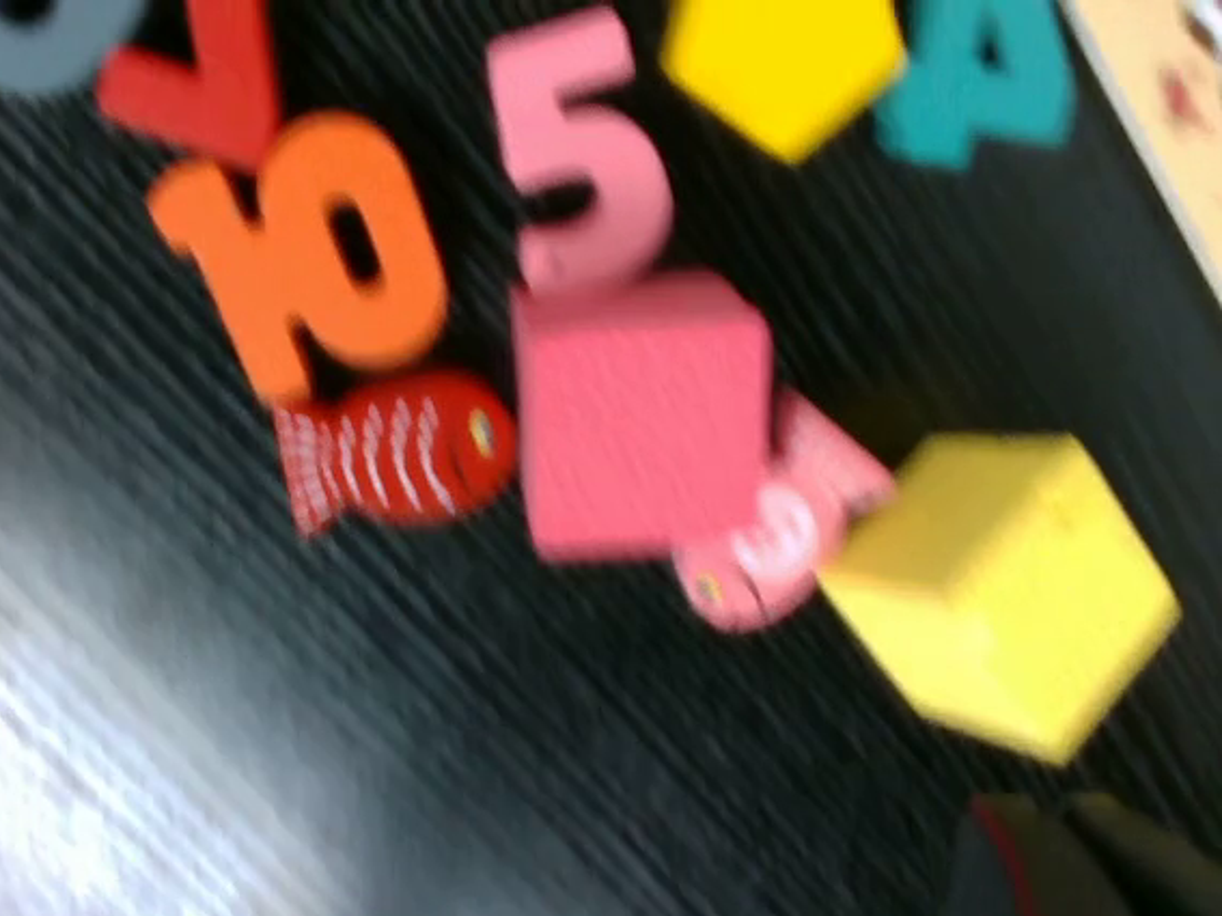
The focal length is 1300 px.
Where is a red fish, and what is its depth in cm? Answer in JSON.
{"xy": [399, 453], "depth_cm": 21.4}
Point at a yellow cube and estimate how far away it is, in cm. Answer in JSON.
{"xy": [1007, 593], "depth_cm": 20.1}
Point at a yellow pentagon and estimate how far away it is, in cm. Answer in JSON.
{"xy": [785, 65], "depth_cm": 19.8}
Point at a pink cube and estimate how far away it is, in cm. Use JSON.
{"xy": [645, 417], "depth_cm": 20.2}
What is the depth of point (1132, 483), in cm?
24.1
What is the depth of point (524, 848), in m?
0.250
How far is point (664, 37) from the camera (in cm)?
20.7
